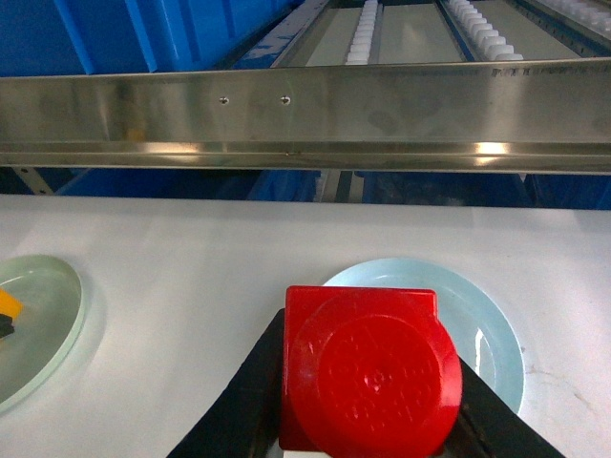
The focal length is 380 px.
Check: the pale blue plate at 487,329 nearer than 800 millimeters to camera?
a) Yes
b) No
a)
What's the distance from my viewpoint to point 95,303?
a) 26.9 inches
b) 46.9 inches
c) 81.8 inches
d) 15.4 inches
d)
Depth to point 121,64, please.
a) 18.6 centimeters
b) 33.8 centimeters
b)
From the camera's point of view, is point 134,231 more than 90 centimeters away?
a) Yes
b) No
b)
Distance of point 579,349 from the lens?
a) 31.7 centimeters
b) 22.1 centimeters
a)
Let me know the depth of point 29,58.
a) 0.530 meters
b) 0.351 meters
b)
